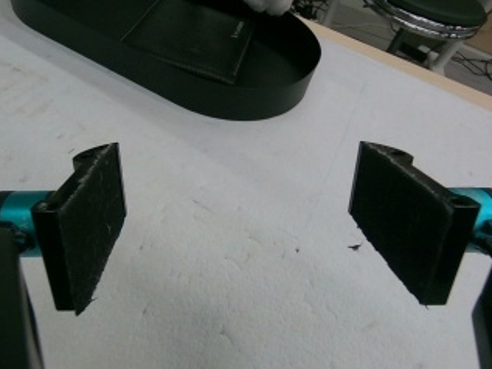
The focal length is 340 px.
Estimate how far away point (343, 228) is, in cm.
20.8
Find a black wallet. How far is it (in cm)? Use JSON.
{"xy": [196, 37], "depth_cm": 29.9}
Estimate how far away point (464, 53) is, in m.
2.05
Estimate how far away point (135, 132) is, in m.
0.23
